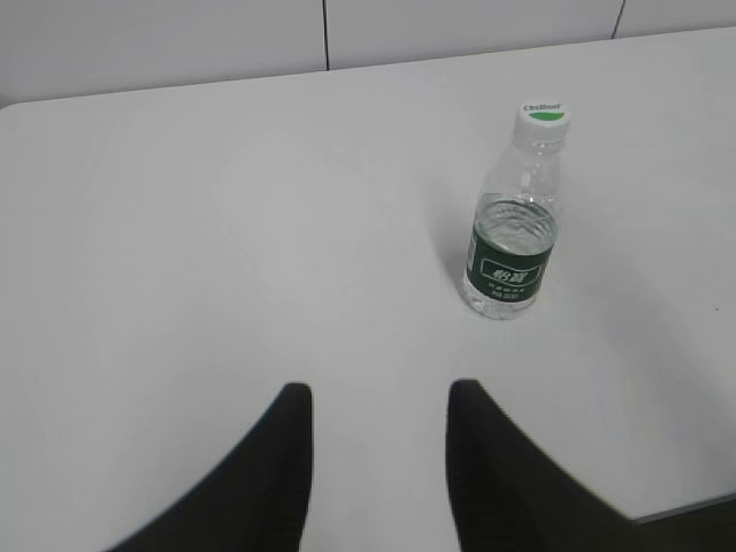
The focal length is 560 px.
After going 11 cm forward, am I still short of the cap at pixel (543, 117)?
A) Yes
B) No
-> A
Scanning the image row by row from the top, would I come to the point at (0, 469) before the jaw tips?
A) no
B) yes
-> A
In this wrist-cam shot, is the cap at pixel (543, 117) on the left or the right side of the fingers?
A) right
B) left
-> A
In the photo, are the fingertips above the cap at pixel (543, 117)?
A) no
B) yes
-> A
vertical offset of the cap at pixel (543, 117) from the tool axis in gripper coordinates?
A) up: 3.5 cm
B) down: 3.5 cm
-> A
